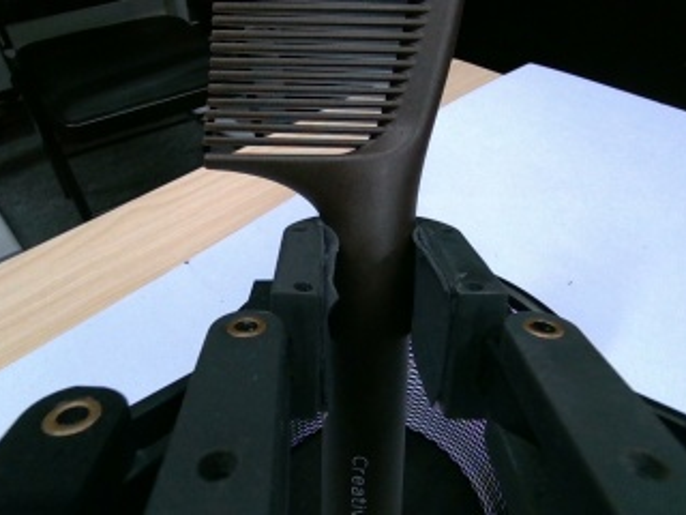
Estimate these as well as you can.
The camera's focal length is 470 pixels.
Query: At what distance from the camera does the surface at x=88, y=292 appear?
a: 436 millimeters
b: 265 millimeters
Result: b
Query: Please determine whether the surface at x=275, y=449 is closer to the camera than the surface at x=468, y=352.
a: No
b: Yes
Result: b
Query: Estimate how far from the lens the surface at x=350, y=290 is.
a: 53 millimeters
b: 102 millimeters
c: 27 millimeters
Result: b
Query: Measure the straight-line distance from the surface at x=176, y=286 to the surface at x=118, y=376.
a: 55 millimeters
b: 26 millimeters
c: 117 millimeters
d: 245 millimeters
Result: a
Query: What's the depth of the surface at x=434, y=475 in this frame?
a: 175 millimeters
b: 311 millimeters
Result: a
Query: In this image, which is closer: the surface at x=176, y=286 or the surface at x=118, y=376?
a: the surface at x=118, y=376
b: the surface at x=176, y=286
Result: a
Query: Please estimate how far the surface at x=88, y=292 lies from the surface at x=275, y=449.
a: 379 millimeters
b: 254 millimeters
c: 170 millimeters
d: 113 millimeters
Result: b
